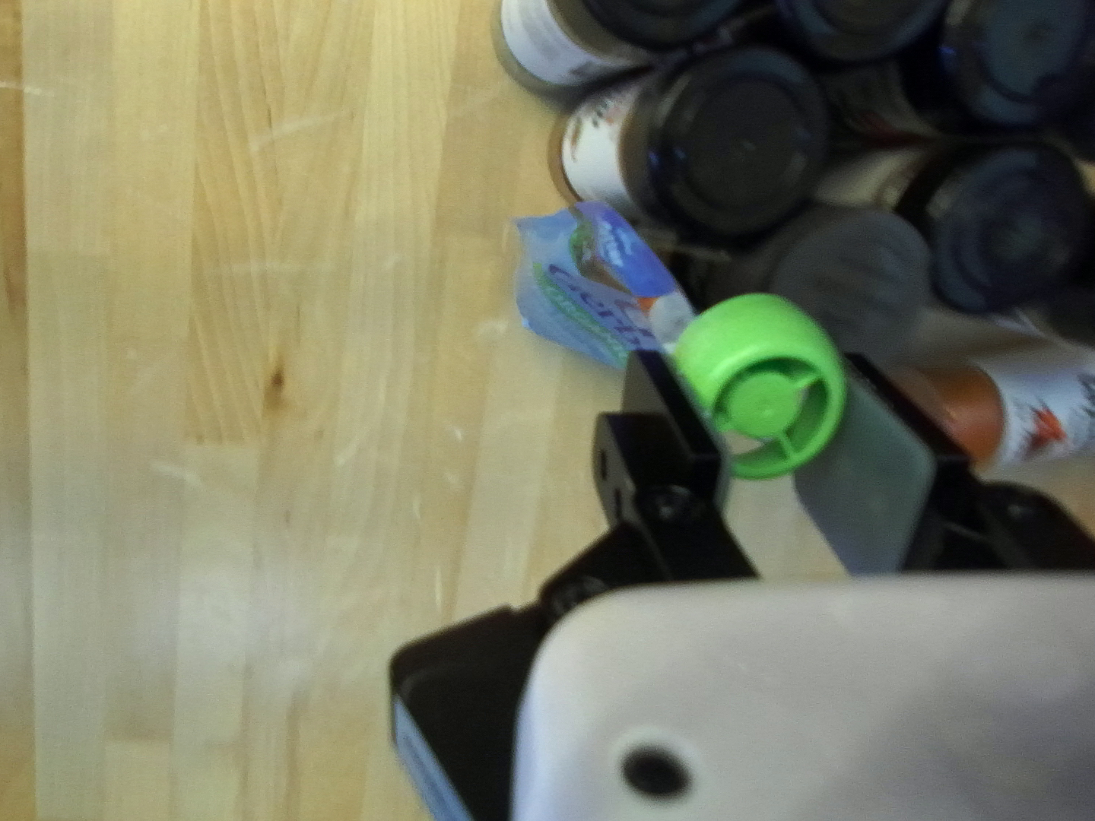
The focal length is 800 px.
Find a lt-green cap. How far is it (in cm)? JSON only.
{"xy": [760, 363], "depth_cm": 14.5}
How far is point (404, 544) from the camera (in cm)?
32.8
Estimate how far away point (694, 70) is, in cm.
18.2
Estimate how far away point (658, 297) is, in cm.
16.9
